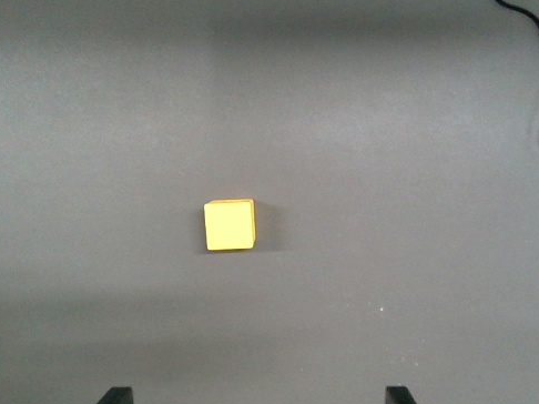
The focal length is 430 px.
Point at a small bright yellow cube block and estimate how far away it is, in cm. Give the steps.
Location: (230, 225)
Edge pixels: (229, 200), (231, 249)
Apparent size = sqrt((231 - 229)^2 + (249 - 200)^2) = 49 px
Real size: about 5.2 cm
Depth = focal length * real size / apparent size = 430 * 5.2 / 49 = 45.6 cm
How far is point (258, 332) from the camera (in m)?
0.537
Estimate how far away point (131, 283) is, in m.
0.525
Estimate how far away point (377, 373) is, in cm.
54.7
